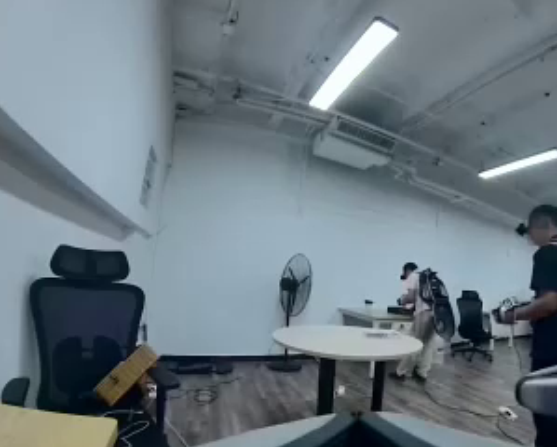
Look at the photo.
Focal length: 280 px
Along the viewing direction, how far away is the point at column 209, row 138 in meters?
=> 3.88m
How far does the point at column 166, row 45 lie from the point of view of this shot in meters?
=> 2.39m
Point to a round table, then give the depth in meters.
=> column 338, row 347, 1.43m
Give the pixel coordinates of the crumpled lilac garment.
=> I don't see any crumpled lilac garment in this image.
